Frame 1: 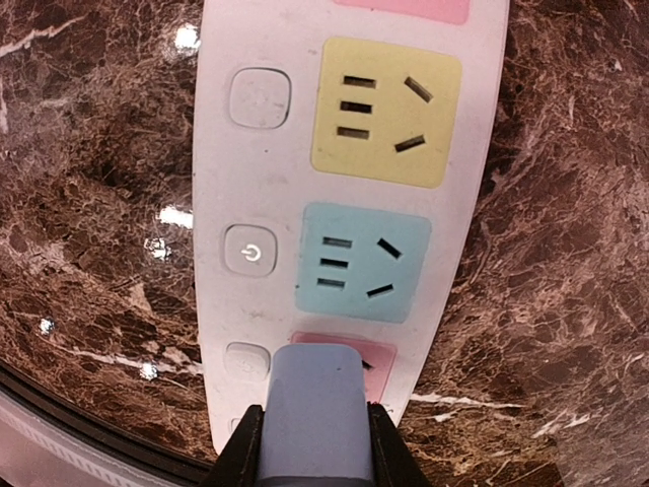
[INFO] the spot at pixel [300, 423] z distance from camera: 72 mm
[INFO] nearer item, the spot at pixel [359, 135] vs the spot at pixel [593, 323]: the spot at pixel [359, 135]
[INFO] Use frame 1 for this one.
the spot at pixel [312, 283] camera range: 98 mm
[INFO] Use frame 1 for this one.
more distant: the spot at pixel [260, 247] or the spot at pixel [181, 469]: the spot at pixel [181, 469]
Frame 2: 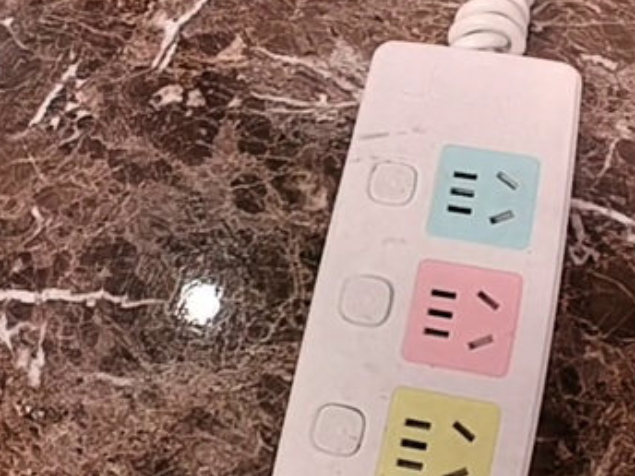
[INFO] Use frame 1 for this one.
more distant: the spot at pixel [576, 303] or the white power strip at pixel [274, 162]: the spot at pixel [576, 303]
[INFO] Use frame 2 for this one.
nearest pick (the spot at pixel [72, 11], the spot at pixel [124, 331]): the spot at pixel [124, 331]
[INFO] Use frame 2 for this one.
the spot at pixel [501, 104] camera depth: 214 mm
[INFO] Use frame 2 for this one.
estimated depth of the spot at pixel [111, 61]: 303 mm
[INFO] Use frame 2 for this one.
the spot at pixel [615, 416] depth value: 197 mm
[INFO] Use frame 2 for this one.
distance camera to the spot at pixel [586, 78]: 244 mm
